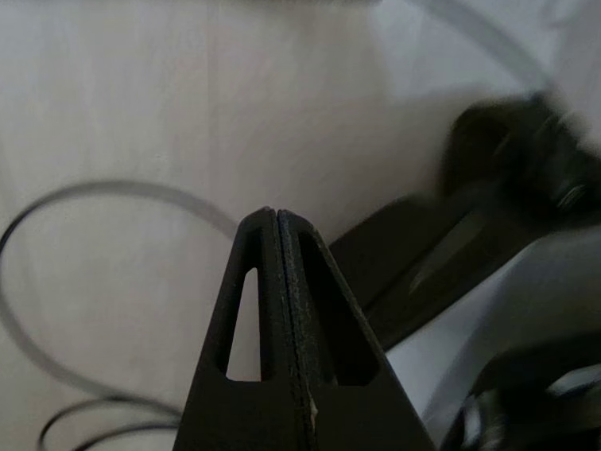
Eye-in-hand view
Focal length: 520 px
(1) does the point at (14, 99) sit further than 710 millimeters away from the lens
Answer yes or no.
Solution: No
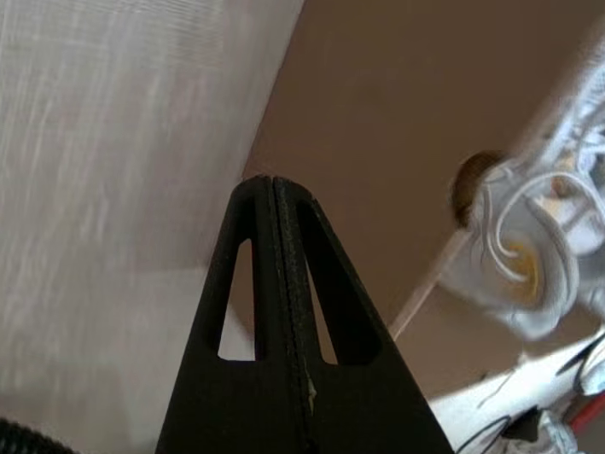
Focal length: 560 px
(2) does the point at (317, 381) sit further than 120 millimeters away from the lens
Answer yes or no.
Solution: No
